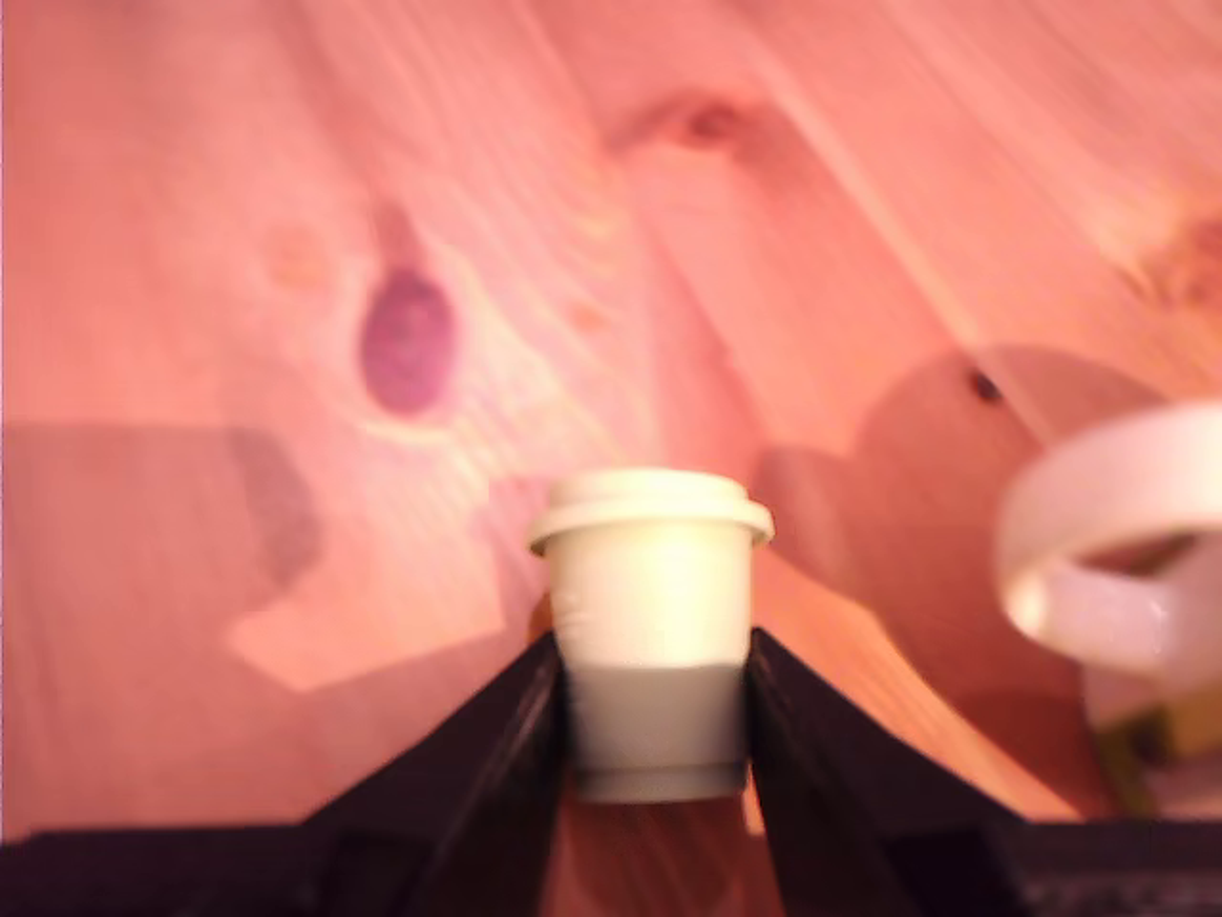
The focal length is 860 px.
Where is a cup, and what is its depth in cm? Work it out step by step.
Location: (646, 545)
Endpoints: (651, 469), (651, 801)
Size in pixels = 801 - 469 = 332 px
Actual size ≈ 4.4 cm
Distance from the camera = focal length × actual size / size in pixels = 860 × 4.4 / 332 = 11.4 cm
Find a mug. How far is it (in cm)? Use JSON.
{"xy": [1110, 533], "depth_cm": 9.7}
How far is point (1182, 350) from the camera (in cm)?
18.6
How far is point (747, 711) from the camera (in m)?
0.116
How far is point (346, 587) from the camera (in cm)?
14.0
